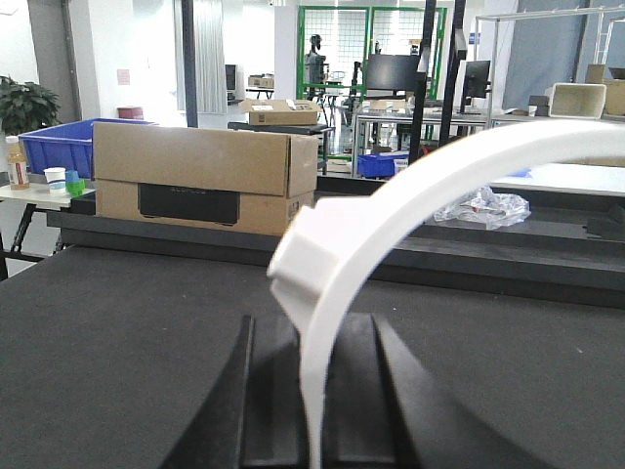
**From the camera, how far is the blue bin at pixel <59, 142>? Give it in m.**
1.704 meters

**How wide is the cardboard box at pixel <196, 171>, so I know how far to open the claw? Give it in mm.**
216 millimeters

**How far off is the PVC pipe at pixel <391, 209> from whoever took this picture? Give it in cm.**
8.9 centimeters

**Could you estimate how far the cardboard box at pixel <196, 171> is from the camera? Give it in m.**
1.038 meters

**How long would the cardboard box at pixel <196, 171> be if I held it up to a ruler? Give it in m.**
0.502 meters

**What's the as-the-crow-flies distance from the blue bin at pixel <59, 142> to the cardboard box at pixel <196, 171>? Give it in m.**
0.939 meters

